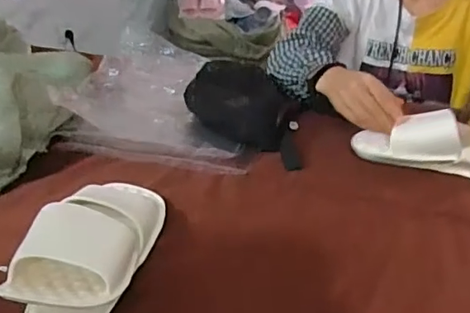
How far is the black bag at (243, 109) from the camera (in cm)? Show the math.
Opposite edges: (183, 96), (302, 159)
Physical size ≈ 20.9 cm
Size in the image = √((302 − 183)² + (159 − 96)²) = 135 px
Focal length ≈ 530 px
Distance = focal length × physical size / size in the image = 530 × 20.9 / 135 = 82.1 cm
